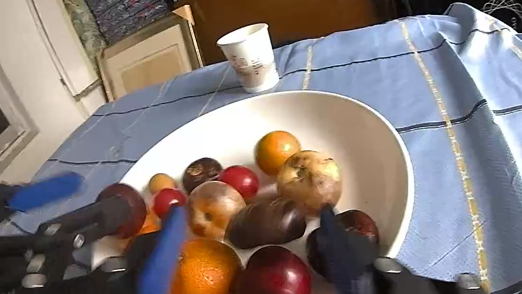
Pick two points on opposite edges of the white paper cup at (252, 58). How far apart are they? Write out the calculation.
Real size ≈ 6.3 cm
Opposite edges: (230, 64), (274, 54)
Size in the image = √((274 - 230)² + (64 - 54)²) = 45 px
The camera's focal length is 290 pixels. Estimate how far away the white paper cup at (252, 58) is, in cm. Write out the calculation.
Depth = focal length × real size / size in the image = 290 × 6.3 / 45 = 40.6 cm
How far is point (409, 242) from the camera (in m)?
0.16
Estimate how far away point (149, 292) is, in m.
0.07
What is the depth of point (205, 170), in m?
0.25
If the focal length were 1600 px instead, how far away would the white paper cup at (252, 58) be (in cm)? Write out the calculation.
Depth = focal length × real size / size in the image = 1600 × 6.3 / 45 = 224.0 cm
